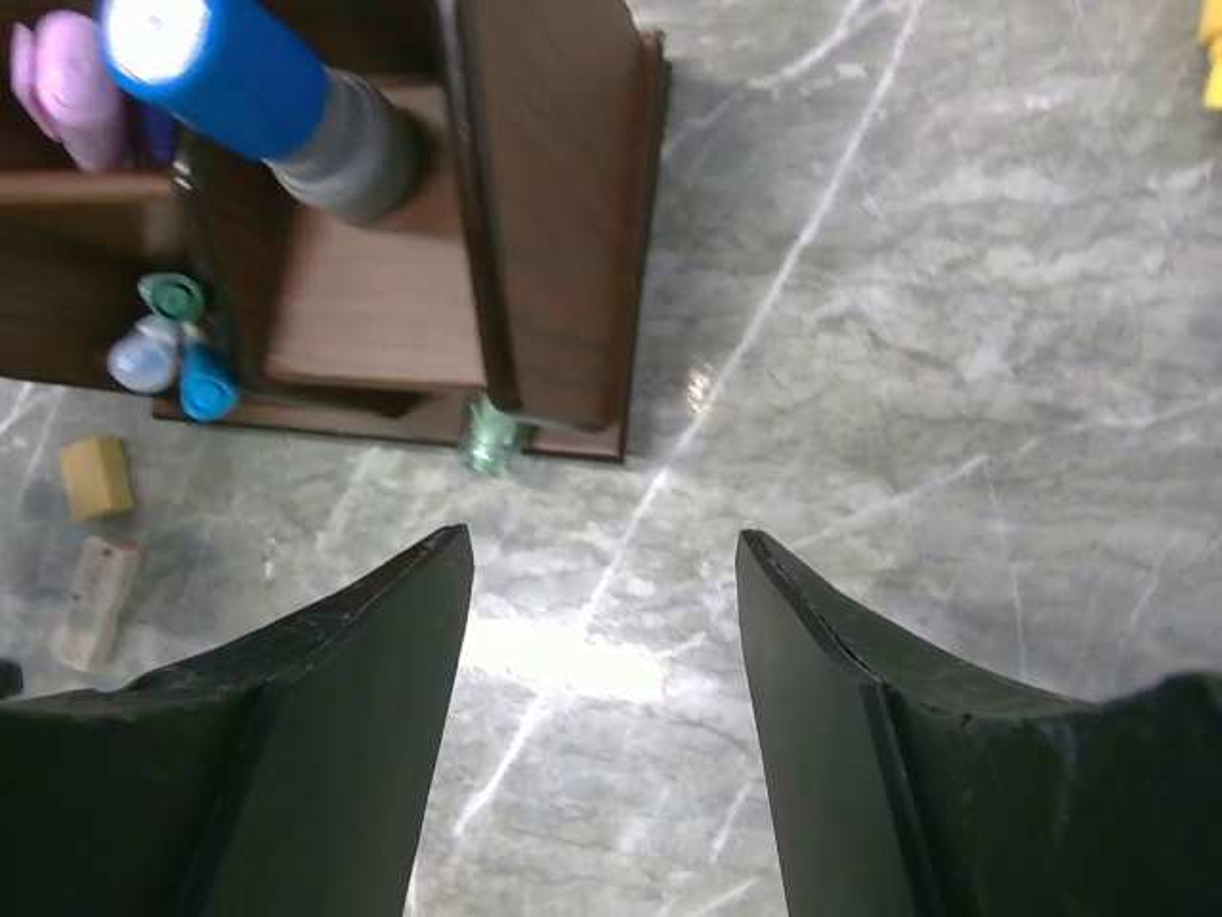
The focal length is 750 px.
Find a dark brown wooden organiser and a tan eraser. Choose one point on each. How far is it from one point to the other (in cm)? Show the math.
Dark brown wooden organiser: pixel (499, 287), depth ~ 16.6 cm
Tan eraser: pixel (83, 640), depth ~ 30.9 cm
Gap in the image plane ~ 22.9 cm
Depth gap = 30.9 - 16.6 = 14.3 cm
Distance = sqrt(gap in the image plane**2 + depth gap**2) = sqrt(22.9**2 + 14.3**2) = 27.0 cm
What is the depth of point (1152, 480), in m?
0.219
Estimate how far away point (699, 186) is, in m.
0.260
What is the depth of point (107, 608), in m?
0.310
